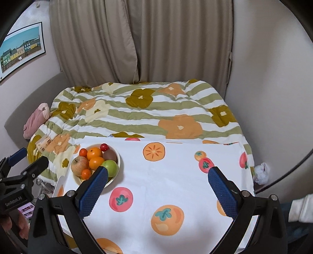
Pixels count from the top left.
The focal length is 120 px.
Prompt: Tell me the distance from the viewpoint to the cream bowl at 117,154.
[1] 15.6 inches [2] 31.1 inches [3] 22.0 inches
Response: 1

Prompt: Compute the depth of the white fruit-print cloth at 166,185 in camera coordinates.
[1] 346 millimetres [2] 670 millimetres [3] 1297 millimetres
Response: 1

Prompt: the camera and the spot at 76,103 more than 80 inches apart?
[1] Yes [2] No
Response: 2

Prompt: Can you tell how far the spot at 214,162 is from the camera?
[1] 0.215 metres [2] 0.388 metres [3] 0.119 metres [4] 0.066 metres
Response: 2

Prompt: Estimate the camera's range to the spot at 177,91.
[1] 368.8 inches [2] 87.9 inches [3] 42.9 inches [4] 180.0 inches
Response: 3

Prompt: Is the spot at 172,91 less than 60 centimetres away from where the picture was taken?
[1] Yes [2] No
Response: 2

